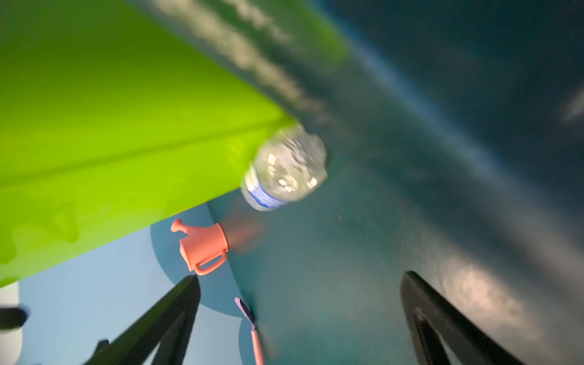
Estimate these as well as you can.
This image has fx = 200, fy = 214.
Would you say the spot at pixel column 449, row 248 or the spot at pixel column 248, row 232 is farther from the camera?
The spot at pixel column 248, row 232.

Would you say the spot at pixel column 67, row 283 or the spot at pixel column 468, row 220 is farther from the camera?
The spot at pixel column 67, row 283.

Would you say the spot at pixel column 379, row 341 or the spot at pixel column 81, row 37 is farther from the camera?
The spot at pixel column 379, row 341.

The spot at pixel column 379, row 341 to the spot at pixel column 248, row 232, how far? Roughly is fine.
29 centimeters.

Let me know the depth of the spot at pixel column 525, row 346. Roughly is fine.
11 centimeters.

Using depth, how far is the spot at pixel column 525, row 346 from the spot at pixel column 449, row 248? Roughly is fine.
5 centimeters.

